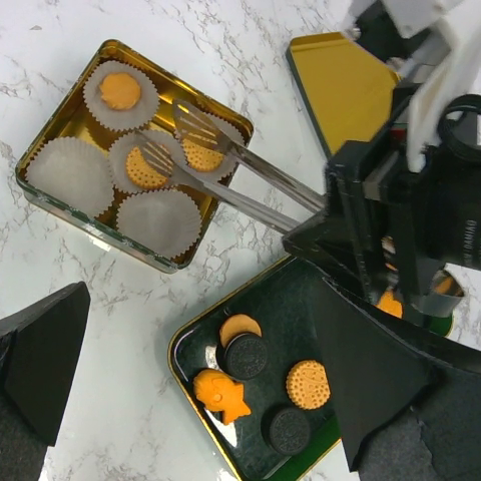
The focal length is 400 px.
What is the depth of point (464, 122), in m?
0.18
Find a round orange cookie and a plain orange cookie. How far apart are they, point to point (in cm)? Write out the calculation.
Round orange cookie: at (307, 383), depth ≈ 39.8 cm
Plain orange cookie: at (119, 87), depth ≈ 39.5 cm
Difference in the image plane ≈ 35.4 cm
Depth difference = 39.8 − 39.5 = 0.3 cm
Straight-line distance = √(difference in the image plane² + depth difference²) = √(35.4² + 0.3²) = 35.4 cm
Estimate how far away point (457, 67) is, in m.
0.14
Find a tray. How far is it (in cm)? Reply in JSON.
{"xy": [72, 120], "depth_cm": 38.8}
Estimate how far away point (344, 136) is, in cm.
49.6
